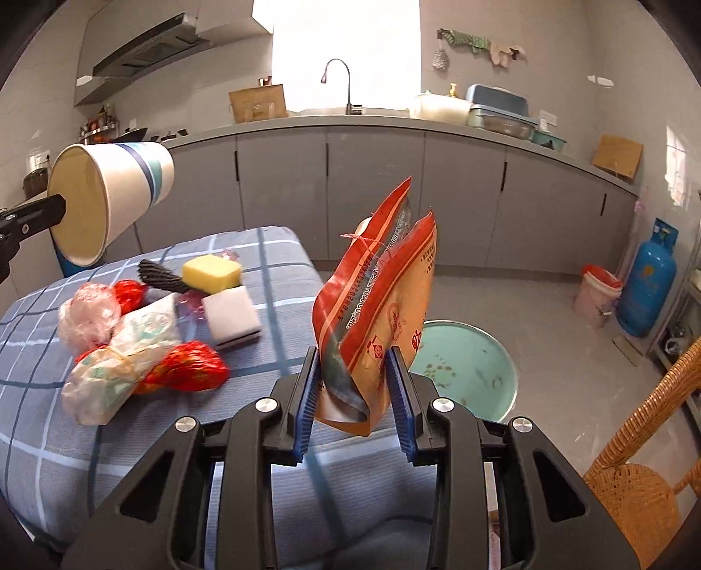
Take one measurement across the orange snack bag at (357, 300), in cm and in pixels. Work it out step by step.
Physical span ~ 5.0 cm
Endpoints: (319, 292), (425, 315)
Span in the image = sqrt((425 - 319)**2 + (315 - 292)**2) = 108 px
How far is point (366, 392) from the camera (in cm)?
10.4
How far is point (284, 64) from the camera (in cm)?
123.2
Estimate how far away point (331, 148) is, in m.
1.05
